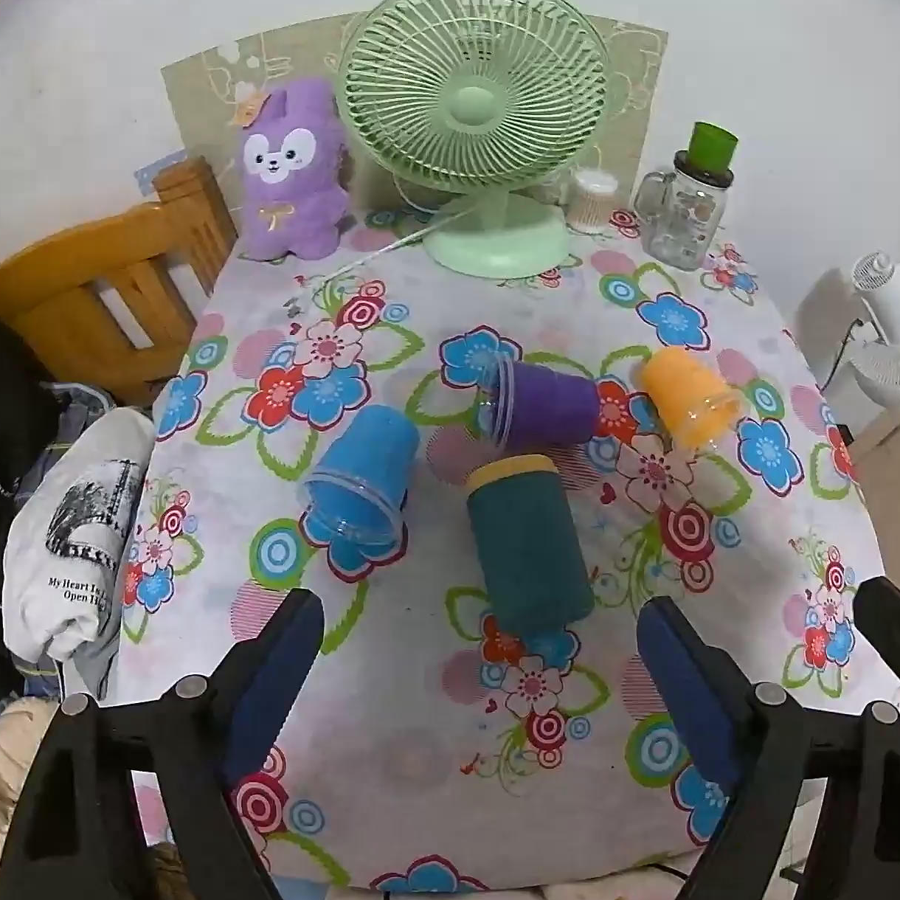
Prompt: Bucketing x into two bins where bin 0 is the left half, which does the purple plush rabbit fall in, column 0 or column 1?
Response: column 0

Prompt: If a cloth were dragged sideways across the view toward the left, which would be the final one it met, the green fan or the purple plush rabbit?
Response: the purple plush rabbit

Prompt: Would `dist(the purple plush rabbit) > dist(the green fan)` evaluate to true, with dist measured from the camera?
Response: yes

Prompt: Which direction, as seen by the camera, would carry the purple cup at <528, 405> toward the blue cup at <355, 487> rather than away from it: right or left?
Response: left

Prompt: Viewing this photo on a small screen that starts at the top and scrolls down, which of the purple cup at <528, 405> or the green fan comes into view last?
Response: the purple cup

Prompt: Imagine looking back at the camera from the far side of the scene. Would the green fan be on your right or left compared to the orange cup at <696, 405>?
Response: right

